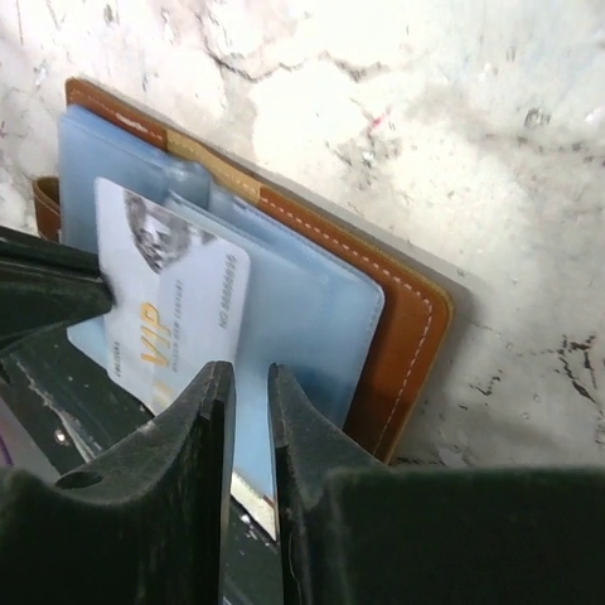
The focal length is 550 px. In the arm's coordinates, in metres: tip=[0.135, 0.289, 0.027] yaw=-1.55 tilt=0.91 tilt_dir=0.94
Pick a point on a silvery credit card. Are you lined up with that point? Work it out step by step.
Silvery credit card: at (174, 270)
Where the gripper would land if it went straight down: (255, 372)
Offset right in the picture: about -0.026 m
Offset up in the picture: about 0.025 m
Picture right, in the arm's axes = (cos(yaw), sin(yaw)) = (cos(-1.55), sin(-1.55)) = (0.021, -1.000)
Picture up, in the arm's axes = (-sin(yaw), cos(yaw)) = (1.000, 0.021)
Move = offset right * picture right + offset up * picture up = -0.026 * (0.021, -1.000) + 0.025 * (1.000, 0.021) = (0.024, 0.027) m
New position = tip + move = (0.135, 0.289) + (0.024, 0.027) = (0.159, 0.316) m
Distance to move = sqrt(0.024^2 + 0.027^2) = 0.036 m
Lined up (within 0.02 m)? 0.036 >= 0.02, so no
